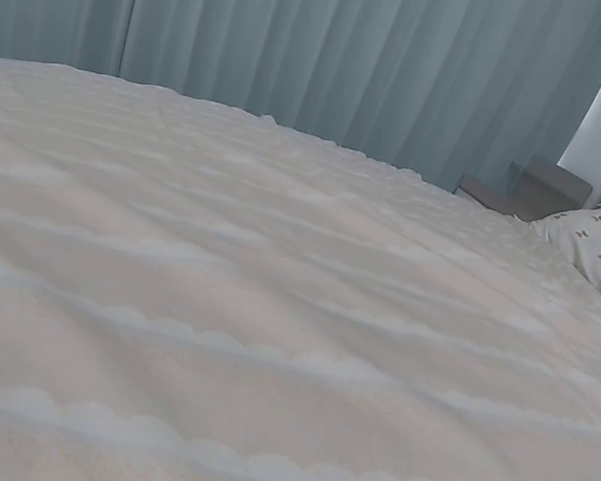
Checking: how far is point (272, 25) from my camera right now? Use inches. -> Around 45.8 inches
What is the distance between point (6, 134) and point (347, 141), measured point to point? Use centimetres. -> Around 115.8 centimetres
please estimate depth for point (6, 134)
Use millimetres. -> Around 367 millimetres
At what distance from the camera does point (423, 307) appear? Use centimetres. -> Around 36.1 centimetres
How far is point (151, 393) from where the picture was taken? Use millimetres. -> Around 160 millimetres
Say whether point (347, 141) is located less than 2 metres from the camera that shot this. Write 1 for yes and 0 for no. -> 1
